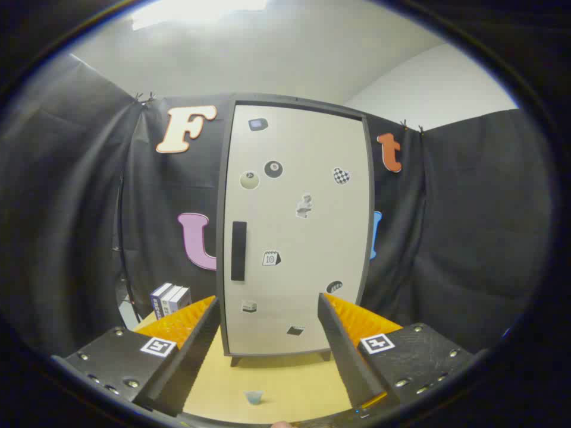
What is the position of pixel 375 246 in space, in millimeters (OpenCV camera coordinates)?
(503, 205, 997)

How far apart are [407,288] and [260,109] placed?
1.278m

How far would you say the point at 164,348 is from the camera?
5.3cm

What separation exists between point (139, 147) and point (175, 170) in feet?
0.925

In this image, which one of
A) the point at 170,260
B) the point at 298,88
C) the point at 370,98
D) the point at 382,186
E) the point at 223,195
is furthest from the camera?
the point at 298,88

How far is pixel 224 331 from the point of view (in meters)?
0.392

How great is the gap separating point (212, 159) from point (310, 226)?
62.2 centimetres

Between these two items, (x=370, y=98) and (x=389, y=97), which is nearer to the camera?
(x=389, y=97)

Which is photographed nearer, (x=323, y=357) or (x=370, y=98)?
(x=323, y=357)

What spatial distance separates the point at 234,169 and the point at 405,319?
1.321 meters

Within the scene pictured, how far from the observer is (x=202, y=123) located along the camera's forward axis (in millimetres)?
776

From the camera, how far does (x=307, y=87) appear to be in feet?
5.581

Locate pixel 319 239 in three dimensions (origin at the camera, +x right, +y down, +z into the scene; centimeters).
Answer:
(7.5, 6.5, 42.7)

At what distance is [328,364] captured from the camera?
0.478m

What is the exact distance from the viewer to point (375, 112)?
1411mm

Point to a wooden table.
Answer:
(273, 380)

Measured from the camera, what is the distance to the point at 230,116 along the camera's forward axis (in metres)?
0.387

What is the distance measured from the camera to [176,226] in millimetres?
792
